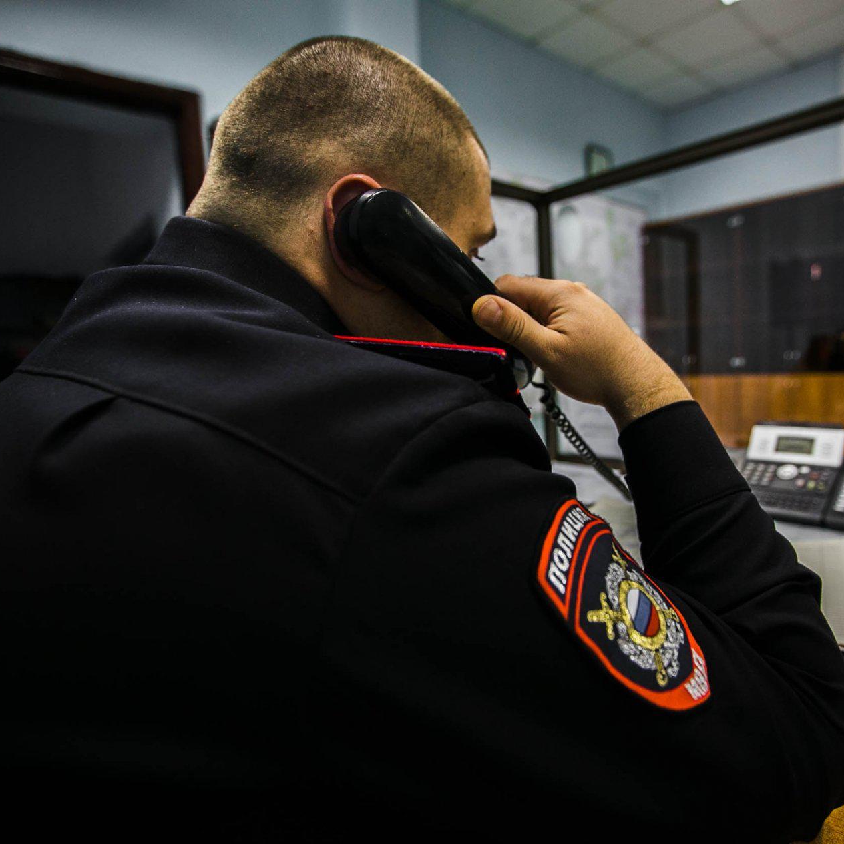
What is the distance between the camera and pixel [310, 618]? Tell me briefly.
It's about 32.7 centimetres away.

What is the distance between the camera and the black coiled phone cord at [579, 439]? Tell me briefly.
It's about 74.0 centimetres away.

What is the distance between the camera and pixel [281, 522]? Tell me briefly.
It's about 33.3 centimetres away.

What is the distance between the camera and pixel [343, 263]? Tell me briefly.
It's about 50.0 centimetres away.

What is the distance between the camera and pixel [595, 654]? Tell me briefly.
It's about 35.7 centimetres away.

